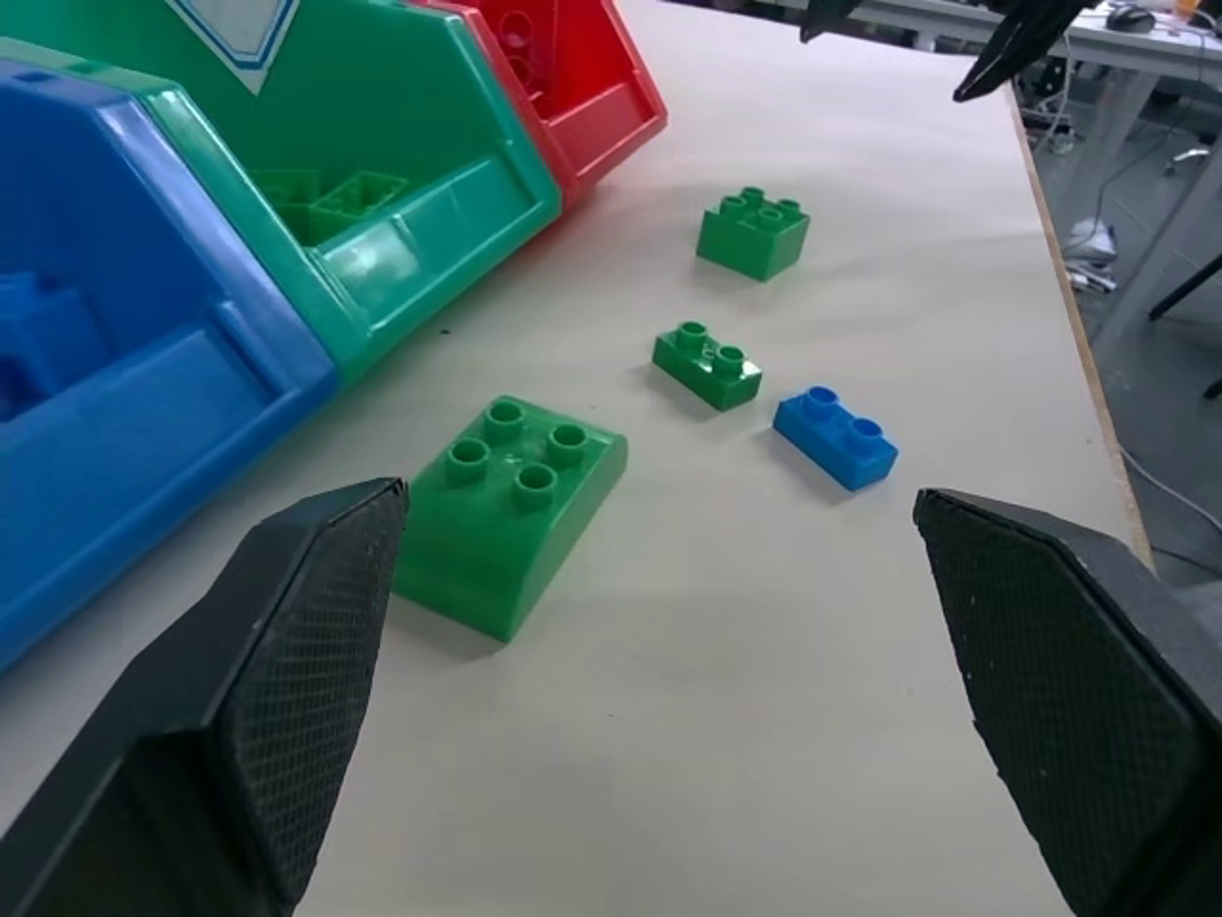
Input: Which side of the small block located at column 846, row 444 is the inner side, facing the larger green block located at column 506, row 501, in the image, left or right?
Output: left
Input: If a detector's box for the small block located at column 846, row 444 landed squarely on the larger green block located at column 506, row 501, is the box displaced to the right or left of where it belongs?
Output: left
